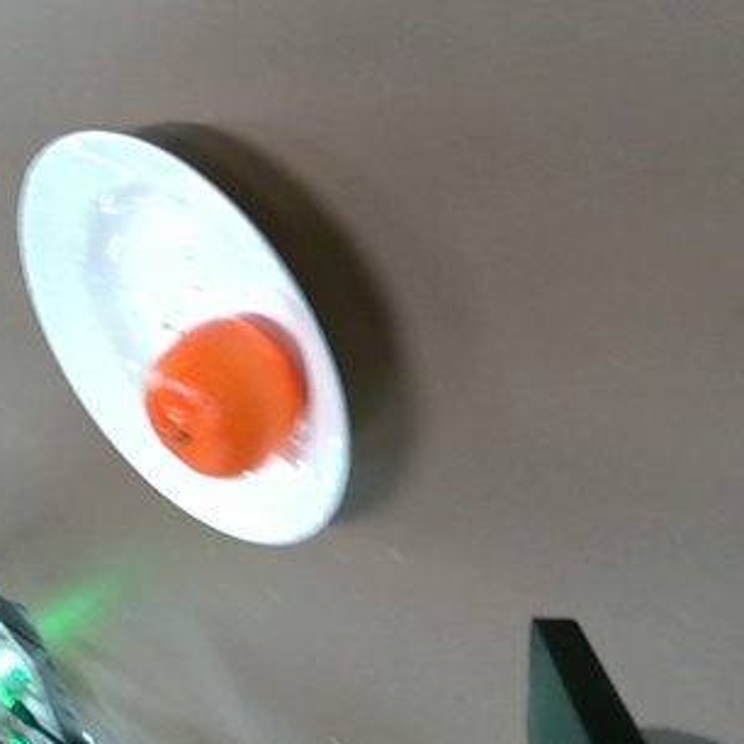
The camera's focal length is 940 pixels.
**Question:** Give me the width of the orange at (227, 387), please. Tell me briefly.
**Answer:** To grasp the orange at (227, 387), the gripper must open about 0.073 metres.

